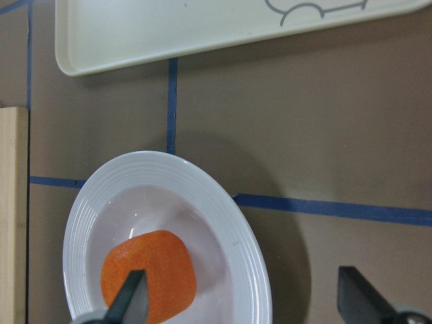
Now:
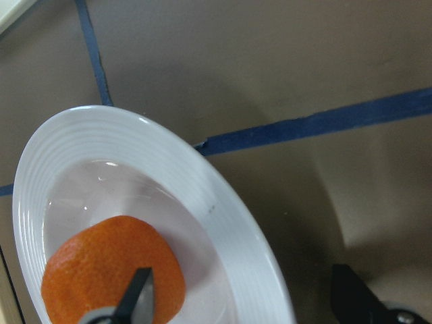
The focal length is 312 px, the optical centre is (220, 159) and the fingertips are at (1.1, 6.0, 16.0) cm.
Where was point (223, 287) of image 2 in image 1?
[222, 297]
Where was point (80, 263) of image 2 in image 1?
[141, 257]
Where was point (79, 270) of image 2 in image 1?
[140, 261]
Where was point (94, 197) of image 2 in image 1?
[141, 210]
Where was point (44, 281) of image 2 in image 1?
[109, 262]
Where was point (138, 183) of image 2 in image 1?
[179, 210]
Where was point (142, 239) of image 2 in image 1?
[179, 250]
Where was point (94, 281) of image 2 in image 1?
[148, 270]
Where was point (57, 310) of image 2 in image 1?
[117, 284]
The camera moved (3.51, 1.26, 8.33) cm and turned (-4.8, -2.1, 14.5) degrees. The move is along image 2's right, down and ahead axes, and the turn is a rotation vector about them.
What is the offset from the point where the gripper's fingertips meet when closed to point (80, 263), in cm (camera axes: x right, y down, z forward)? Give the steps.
In image 1: (141, 257)
Lens distortion: small
With the camera's turn undone = (141, 257) rotated by (4.8, 2.1, -14.5) degrees = (178, 243)
Disparity in x = 178 - 80 = 98 px
Pixels from centre = 178 - 220 = -42 px
Depth = (focal length * move right - pixels from centre * move ahead) / disparity = (312 * 3.51 - (-42) * 8.33) / 98 = (1095.12 - (-349.86)) / 98 = 1444.98 / 98 = 14.7 cm
Right of the camera = (x - centre x) * depth / focal length = (80 - 220) * 14.7 / 312 = -6.6 cm
Down from the camera = (y - centre y) * depth / focal length = (263 - 159) * 14.7 / 312 = 4.9 cm
Offset = (right, down, depth) - fingertips = (-6.6, 4.9, 14.7) - (1.1, 6.0, 16.0) = (-7.7, -1.1, -1.3) cm
Between the fingers? no
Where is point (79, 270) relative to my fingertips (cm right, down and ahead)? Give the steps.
In image 1: (140, 261)
Lens distortion: small
With the camera's turn undone = (140, 261) rotated by (4.8, 2.1, -14.5) degrees = (178, 247)
Disparity in x = 178 - 79 = 99 px
Pixels from centre = 178 - 220 = -42 px
Depth = (focal length * move right - pixels from centre * move ahead) / disparity = (312 * 3.51 - (-42) * 8.33) / 99 = (1095.12 - (-349.86)) / 99 = 1444.98 / 99 = 14.6 cm
Right of the camera = (x - centre x) * depth / focal length = (79 - 220) * 14.6 / 312 = -6.6 cm
Down from the camera = (y - centre y) * depth / focal length = (270 - 159) * 14.6 / 312 = 5.2 cm
Offset = (right, down, depth) - fingertips = (-6.6, 5.2, 14.6) - (1.1, 6.0, 16.0) = (-7.7, -0.8, -1.4) cm
Between the fingers? no
